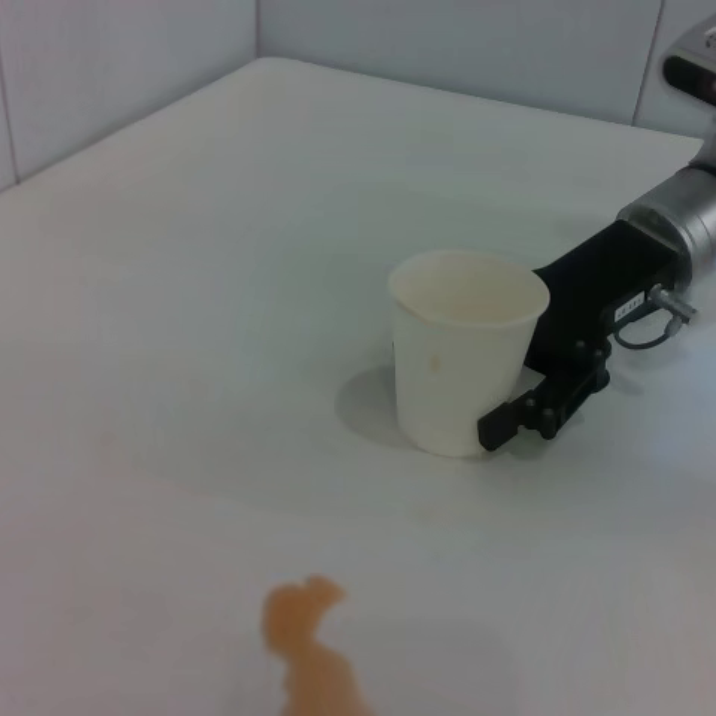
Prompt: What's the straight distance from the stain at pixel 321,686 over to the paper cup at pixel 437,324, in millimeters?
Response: Approx. 152 millimeters

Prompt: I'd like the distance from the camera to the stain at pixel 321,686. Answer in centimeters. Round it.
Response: Approx. 33 centimeters

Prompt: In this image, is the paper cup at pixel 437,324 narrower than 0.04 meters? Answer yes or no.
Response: No

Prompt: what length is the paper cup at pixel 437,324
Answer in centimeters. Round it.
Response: Approx. 10 centimeters

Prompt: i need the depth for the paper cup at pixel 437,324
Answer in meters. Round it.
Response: Approx. 0.39 meters

